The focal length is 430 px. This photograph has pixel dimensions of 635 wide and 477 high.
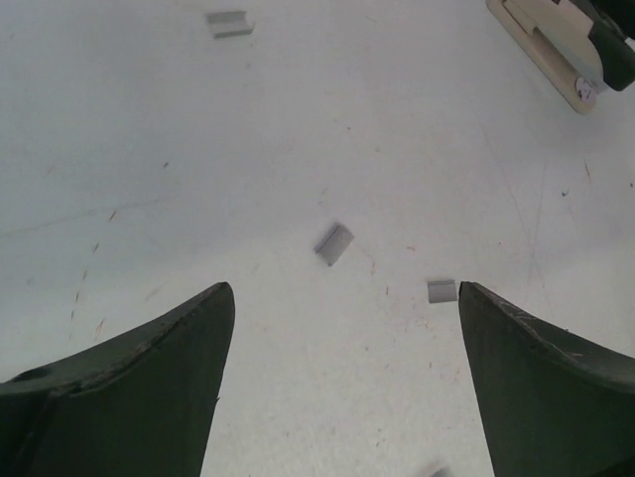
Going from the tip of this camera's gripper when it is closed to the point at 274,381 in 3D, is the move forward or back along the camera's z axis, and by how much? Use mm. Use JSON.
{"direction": "forward", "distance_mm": 109}

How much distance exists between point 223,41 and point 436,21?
188 mm

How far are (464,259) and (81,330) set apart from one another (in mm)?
258

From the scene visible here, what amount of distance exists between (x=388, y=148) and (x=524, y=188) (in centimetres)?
14.1

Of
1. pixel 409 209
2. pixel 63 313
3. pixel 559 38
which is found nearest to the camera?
pixel 63 313

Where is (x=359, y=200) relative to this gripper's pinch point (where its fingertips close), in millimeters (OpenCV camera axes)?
(20, -45, 152)

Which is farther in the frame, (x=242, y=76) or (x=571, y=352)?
(x=242, y=76)

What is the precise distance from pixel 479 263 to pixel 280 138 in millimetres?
183

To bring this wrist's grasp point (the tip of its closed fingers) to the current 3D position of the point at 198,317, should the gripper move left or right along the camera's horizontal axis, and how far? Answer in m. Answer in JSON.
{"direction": "left", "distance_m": 0.042}

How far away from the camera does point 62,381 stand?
70 mm

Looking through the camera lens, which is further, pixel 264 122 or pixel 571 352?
pixel 264 122

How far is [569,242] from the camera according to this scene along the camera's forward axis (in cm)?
37.5

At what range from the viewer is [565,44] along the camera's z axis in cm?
37.5

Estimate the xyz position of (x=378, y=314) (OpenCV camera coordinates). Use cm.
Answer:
(4.3, 5.2, 29.1)

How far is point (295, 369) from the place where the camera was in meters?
0.264

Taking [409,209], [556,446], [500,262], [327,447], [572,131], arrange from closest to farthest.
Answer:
[556,446], [327,447], [409,209], [500,262], [572,131]

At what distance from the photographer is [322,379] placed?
0.269 meters

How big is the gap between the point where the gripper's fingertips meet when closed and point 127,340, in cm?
7.4

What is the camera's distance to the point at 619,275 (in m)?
0.395

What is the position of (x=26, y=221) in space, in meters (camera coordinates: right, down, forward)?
(-0.147, -0.009, 0.226)

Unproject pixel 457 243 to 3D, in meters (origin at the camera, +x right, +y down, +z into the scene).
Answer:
(0.110, 0.004, 0.326)

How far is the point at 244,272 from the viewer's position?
0.860 feet

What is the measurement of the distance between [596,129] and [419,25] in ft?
0.742

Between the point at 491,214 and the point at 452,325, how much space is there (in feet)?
0.333

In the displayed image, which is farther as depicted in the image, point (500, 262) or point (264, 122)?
point (500, 262)

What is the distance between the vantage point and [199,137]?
0.266 metres

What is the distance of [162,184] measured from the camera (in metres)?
0.253
